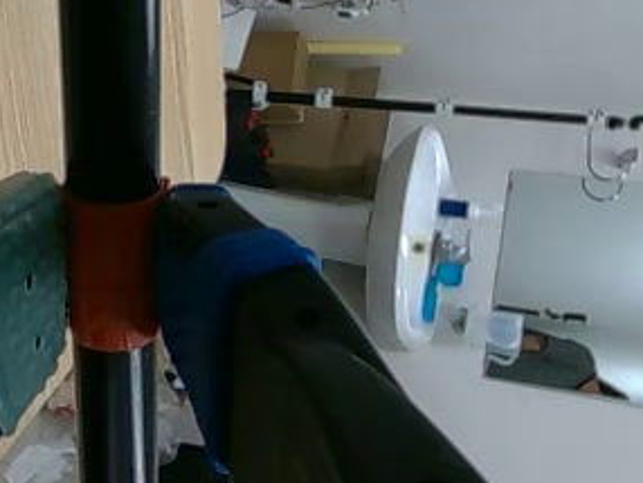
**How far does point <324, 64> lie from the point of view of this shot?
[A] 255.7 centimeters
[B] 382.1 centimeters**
A

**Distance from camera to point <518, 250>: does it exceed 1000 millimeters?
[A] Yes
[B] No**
A

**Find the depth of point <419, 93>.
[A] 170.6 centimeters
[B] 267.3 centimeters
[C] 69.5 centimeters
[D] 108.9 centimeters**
B

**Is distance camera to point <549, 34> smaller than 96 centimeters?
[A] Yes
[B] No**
B

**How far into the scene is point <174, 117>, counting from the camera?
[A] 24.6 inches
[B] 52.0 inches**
A

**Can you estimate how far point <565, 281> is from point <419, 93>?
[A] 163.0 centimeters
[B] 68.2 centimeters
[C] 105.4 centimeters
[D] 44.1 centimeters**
B

